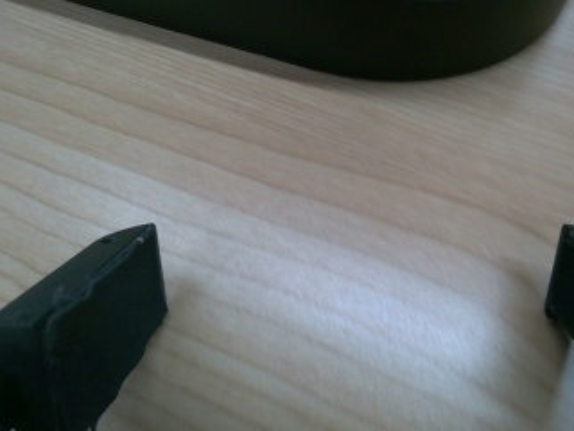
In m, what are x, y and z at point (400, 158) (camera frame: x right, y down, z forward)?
(0.034, -0.017, 0.114)

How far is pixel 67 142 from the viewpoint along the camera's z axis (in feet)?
0.411

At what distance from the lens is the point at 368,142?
0.384ft

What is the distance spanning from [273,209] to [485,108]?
76 millimetres

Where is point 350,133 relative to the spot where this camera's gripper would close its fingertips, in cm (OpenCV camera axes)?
(0.1, -3.4, 0.8)

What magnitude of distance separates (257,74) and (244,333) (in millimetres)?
85

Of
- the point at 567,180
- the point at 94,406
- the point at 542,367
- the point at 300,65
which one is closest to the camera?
the point at 94,406

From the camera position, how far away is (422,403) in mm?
84

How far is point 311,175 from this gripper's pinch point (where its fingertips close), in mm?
23

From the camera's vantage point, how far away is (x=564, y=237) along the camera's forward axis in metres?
0.074

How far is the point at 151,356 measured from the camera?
94 mm

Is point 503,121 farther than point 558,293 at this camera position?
Yes

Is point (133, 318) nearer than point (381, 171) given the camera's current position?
Yes

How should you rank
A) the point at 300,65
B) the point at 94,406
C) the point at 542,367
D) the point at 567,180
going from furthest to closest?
the point at 300,65 > the point at 567,180 > the point at 542,367 > the point at 94,406

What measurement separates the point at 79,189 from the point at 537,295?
0.419 feet

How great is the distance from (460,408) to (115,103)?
0.132m

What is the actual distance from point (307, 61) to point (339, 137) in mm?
31

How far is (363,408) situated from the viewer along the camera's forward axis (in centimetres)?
8.5

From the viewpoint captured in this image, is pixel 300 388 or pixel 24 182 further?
pixel 24 182

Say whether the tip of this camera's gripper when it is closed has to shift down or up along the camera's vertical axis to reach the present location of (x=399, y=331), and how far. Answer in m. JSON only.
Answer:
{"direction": "down", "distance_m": 0.019}

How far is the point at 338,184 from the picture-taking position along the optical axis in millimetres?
111

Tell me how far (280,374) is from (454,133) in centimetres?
8.6

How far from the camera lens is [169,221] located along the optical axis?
0.361 ft

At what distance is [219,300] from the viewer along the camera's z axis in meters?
0.099

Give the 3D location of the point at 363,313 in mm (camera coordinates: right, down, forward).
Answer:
(19, 24, 94)

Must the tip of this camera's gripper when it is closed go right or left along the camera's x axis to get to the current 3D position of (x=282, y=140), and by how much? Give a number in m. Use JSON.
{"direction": "left", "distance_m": 0.020}

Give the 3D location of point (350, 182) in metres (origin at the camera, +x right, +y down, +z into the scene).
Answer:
(0.018, -0.010, 0.111)
